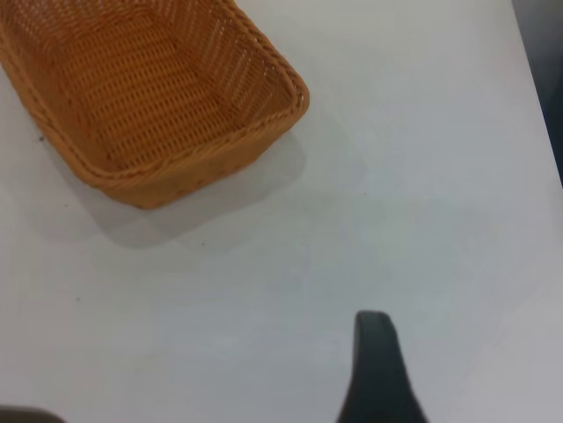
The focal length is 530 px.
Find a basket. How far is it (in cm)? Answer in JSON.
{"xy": [264, 141], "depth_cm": 43.8}
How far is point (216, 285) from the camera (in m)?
0.457
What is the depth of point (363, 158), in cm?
54.0
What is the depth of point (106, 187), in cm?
37.7
